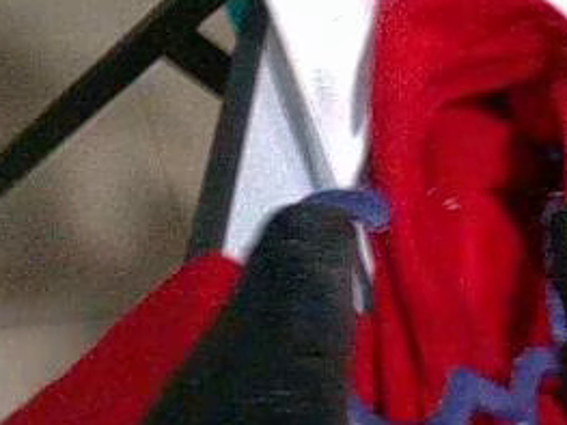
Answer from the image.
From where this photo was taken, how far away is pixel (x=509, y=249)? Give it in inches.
Pixel (x=509, y=249) sits about 9.8 inches away.
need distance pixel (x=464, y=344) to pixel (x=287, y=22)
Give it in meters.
Somewhere around 0.107 meters.
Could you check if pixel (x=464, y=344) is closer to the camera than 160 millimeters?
no
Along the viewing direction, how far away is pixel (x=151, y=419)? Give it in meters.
0.069 meters from the camera.
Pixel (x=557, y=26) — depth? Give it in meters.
Around 0.275 meters.
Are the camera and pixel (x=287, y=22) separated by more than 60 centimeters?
no
